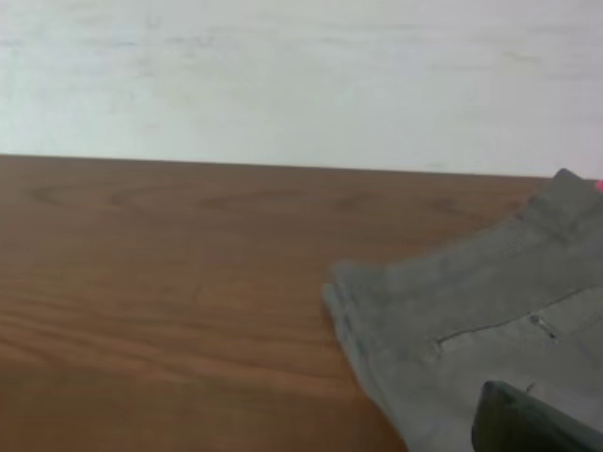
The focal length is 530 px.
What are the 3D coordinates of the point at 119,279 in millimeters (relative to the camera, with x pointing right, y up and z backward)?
(-150, -44, -414)

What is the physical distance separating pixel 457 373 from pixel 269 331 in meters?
0.12

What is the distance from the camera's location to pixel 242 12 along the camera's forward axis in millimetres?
532

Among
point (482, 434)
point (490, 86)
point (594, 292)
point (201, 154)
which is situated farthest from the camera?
point (201, 154)

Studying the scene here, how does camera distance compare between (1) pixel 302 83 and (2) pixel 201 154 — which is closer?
(1) pixel 302 83

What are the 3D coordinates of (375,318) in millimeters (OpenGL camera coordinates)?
(49, -64, -375)

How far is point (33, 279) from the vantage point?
0.41 metres

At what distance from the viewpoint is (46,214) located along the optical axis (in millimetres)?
501

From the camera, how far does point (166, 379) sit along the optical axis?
1.071 feet

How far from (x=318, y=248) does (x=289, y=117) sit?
17.9cm

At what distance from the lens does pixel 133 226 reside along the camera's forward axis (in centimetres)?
48.9

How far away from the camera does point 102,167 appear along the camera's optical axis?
602 mm

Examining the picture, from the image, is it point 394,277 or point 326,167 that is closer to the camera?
point 394,277

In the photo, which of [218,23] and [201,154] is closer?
[218,23]

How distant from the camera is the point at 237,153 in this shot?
60.4cm

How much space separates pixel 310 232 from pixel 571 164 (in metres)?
0.30

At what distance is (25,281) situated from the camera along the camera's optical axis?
1.322 feet

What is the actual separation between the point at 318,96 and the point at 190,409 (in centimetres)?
36.9

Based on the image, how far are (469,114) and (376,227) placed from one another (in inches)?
6.62

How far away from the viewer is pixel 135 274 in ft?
1.38

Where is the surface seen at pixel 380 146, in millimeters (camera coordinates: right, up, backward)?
(82, 86, -594)

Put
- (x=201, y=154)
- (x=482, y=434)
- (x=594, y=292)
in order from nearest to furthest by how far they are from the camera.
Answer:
1. (x=482, y=434)
2. (x=594, y=292)
3. (x=201, y=154)

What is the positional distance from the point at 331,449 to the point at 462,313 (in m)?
0.14
